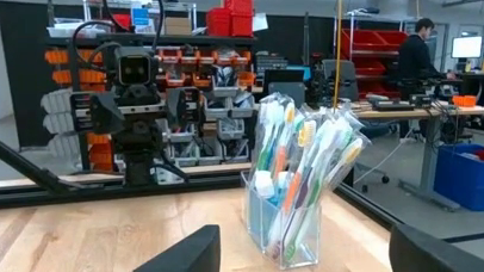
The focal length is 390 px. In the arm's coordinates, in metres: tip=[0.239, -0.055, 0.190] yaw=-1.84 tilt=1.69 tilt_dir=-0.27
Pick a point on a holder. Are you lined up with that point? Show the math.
Holder: at (296, 254)
Going straight down, the gripper lands: below the image
Gap right in the image ≈ 0.026 m
Gap up in the image ≈ 0.344 m
Image right, in the arm's axes = (cos(yaw), sin(yaw)) = (cos(-1.84), sin(-1.84)) = (-0.266, -0.964)
Image up, in the arm's axes = (-sin(yaw), cos(yaw)) = (0.964, -0.266)
Move = gap right × image right + gap up × image up = 0.026 × (-0.266, -0.964) + 0.344 × (0.964, -0.266) = (0.325, -0.117) m
New position = tip + move = (0.239, -0.055) + (0.325, -0.117) = (0.564, -0.172) m
Length of the move = √(0.325² + (-0.117)²) = 0.345 m
Lined up (within 0.02 m)? 0.345 ≥ 0.02, so no
